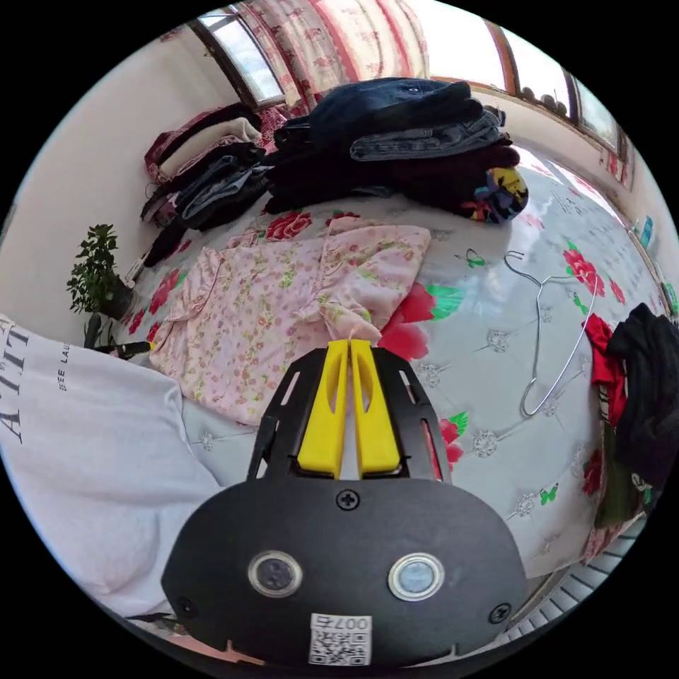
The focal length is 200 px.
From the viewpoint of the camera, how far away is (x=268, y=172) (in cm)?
41.7

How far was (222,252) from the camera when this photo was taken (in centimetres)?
48.9

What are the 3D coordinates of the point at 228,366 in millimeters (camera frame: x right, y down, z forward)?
(-203, 37, 330)

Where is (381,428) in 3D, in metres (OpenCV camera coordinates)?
(0.016, 0.030, 0.069)

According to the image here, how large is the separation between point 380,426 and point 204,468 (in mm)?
343

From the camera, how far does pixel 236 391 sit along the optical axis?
0.983 feet

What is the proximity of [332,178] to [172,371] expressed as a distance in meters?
0.615

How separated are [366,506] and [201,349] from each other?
447mm

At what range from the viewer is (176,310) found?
0.437 meters

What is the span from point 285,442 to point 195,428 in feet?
1.181

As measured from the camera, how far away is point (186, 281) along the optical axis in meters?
0.470

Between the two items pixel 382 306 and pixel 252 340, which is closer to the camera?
pixel 382 306

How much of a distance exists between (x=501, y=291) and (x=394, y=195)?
367 mm

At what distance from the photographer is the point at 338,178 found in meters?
0.405

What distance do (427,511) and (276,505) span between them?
4.0 cm

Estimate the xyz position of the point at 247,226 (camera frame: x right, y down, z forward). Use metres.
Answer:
(-0.303, -0.393, 0.549)

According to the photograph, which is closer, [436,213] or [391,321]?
[391,321]

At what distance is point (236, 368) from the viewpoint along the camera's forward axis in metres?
0.323

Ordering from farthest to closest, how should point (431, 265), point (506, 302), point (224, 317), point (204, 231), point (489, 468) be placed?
point (204, 231) → point (224, 317) → point (431, 265) → point (506, 302) → point (489, 468)

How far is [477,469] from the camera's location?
0.593 feet

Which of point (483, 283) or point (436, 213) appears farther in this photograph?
point (436, 213)

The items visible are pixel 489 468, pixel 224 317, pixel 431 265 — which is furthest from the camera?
pixel 224 317

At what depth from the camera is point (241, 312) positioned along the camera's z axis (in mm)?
367
